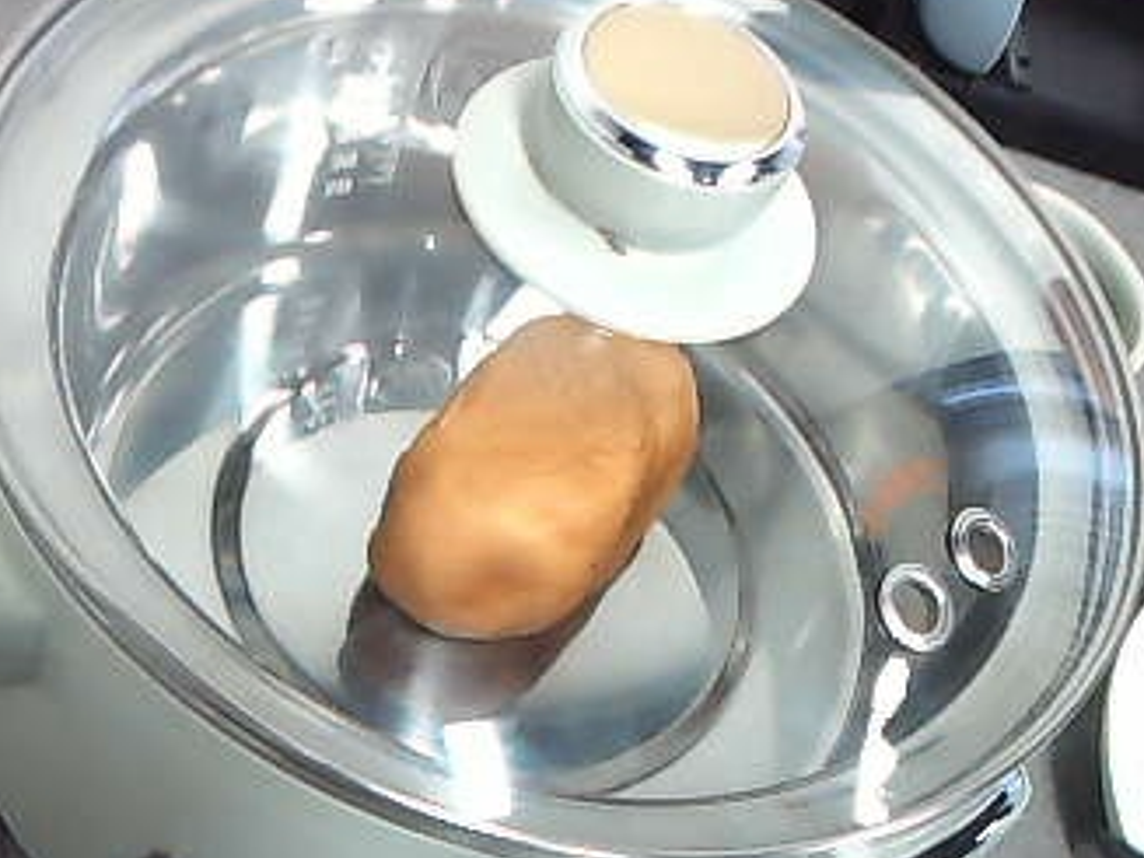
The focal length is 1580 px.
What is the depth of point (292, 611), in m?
0.385
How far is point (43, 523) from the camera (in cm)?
25.3
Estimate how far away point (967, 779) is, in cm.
27.4
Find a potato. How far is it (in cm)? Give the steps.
Position in the image: (530, 492)
Edges: (446, 410), (634, 551)
Size in pixels = √((634 − 446)² + (551 − 410)²) = 235 px
Physical size ≈ 5.3 cm
Distance from the camera = focal length × physical size / size in pixels = 1580 × 5.3 / 235 = 35.6 cm
